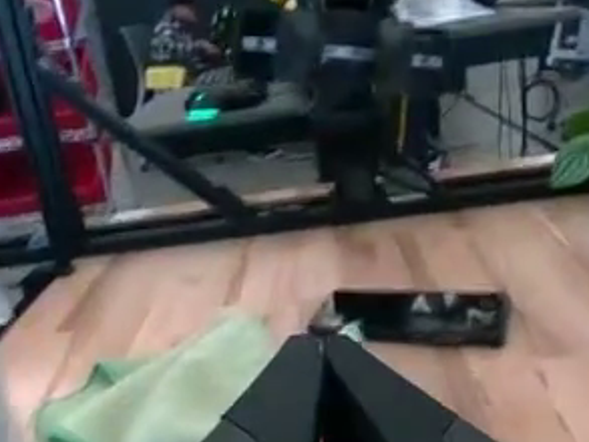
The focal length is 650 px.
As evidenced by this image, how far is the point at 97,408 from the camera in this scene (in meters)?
0.395

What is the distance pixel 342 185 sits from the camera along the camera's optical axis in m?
0.764

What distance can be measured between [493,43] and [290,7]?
23.57 inches

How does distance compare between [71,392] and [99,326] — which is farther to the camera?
[99,326]

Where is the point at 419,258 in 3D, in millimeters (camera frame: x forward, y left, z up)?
(641, -121, -37)

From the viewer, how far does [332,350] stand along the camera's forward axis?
0.095 metres

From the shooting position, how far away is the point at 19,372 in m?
0.525

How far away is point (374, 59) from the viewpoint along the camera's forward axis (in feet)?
1.848

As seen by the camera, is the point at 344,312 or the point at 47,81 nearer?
the point at 344,312

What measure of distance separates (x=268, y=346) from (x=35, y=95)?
0.479 m

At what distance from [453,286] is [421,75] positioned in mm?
186

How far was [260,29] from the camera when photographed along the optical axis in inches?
22.08

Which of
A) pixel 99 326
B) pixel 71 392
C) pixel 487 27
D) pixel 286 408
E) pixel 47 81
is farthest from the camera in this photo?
pixel 487 27

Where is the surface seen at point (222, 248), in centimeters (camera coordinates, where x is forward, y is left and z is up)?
(75.2, 8.5, -3.2)

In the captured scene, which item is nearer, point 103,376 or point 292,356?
point 292,356

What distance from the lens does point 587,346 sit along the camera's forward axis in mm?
454

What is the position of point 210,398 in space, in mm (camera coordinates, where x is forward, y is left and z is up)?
(346, 46, -97)

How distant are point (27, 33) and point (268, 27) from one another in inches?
12.58

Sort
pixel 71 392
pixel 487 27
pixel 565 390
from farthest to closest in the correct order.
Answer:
pixel 487 27 → pixel 71 392 → pixel 565 390

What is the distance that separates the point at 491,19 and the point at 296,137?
36.8 centimetres

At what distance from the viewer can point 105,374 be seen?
0.472 meters

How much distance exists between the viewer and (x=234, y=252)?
0.732m

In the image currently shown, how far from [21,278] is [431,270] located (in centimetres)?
47.5
